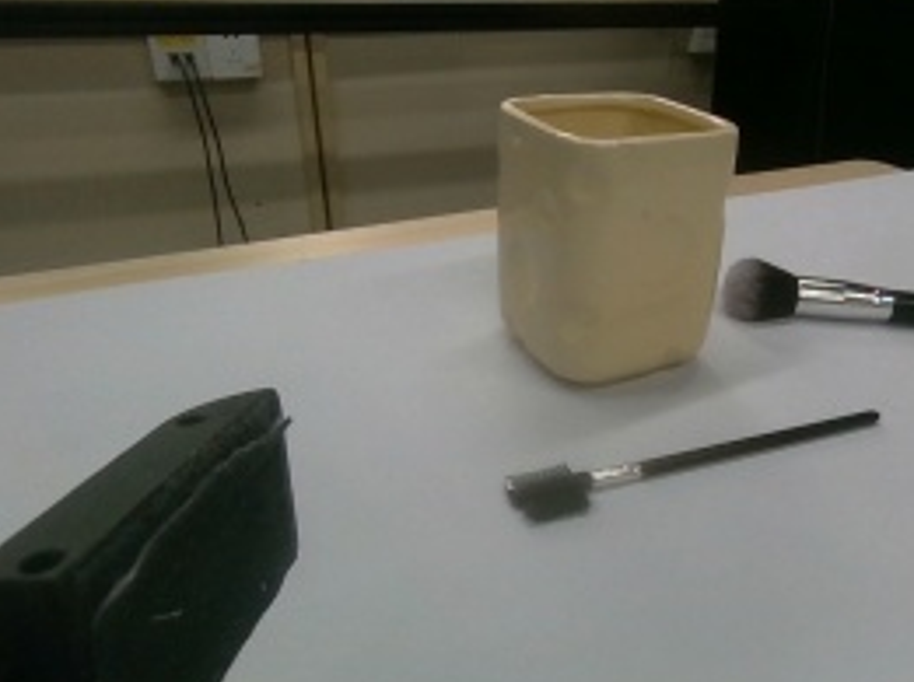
- Width of the cup located at (x=614, y=159) please.
A) 1.8 cm
B) 3.2 cm
C) 9.7 cm
D) 5.5 cm
- C
- What's the distance from my viewpoint to the black brush located at (x=548, y=494)?
A) 7.7 cm
B) 26.9 cm
C) 50.3 cm
D) 14.4 cm
- B
- Can you tell how far the cup located at (x=614, y=159) is from the camera?
A) 93.9 cm
B) 51.1 cm
C) 27.8 cm
D) 172.8 cm
- C
